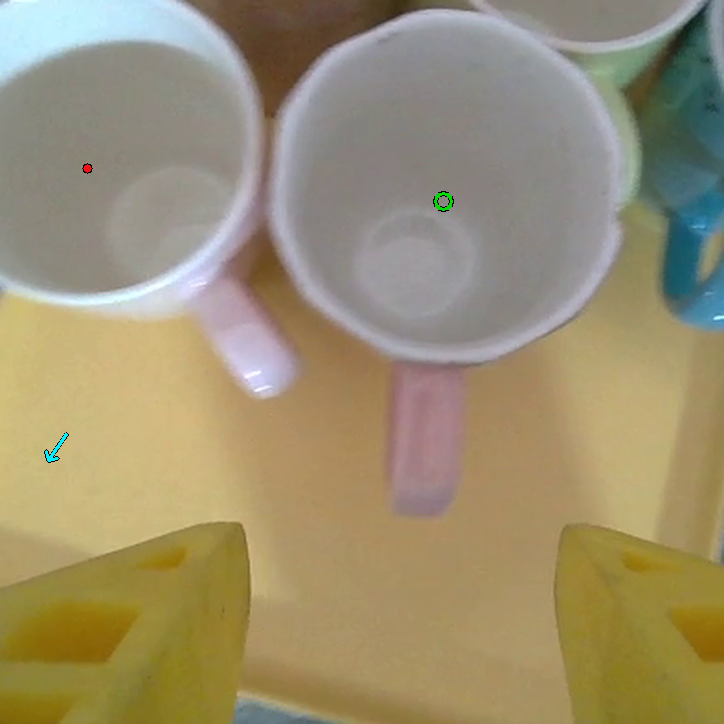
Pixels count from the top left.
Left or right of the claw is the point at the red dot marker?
left

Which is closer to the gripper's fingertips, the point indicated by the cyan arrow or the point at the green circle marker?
point at the green circle marker

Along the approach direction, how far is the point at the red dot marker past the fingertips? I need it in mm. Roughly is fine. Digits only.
161

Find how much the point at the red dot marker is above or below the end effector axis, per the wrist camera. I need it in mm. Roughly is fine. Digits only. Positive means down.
-5

